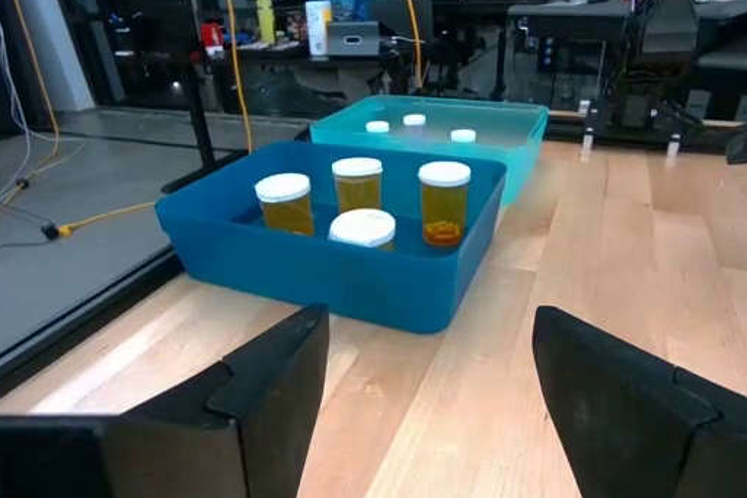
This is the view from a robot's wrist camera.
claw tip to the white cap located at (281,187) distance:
31 cm
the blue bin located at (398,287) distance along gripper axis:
18 cm
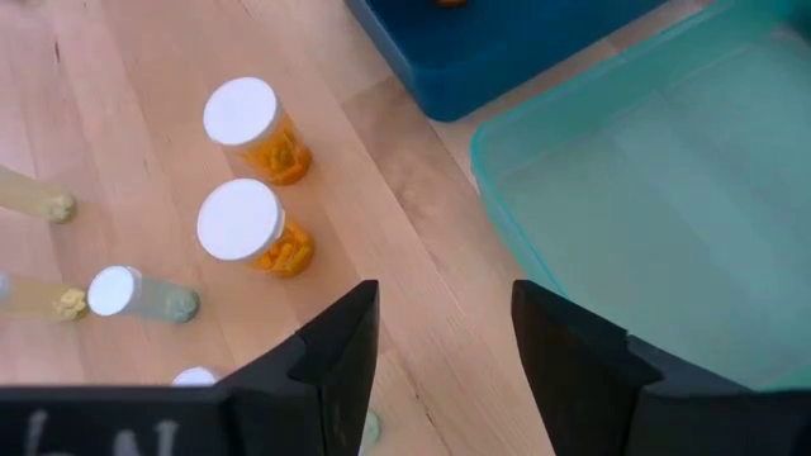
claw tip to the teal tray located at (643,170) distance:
20 cm
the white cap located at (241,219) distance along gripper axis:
10 cm
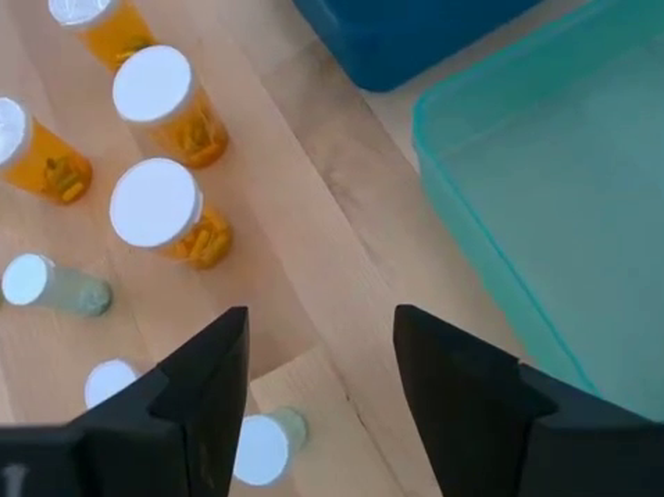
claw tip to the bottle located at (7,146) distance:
21 cm
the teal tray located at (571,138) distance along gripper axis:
15 cm
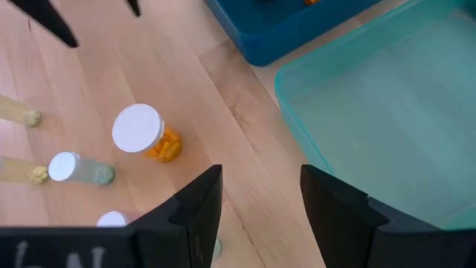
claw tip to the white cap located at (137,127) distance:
13 cm
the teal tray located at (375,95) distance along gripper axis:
15 cm
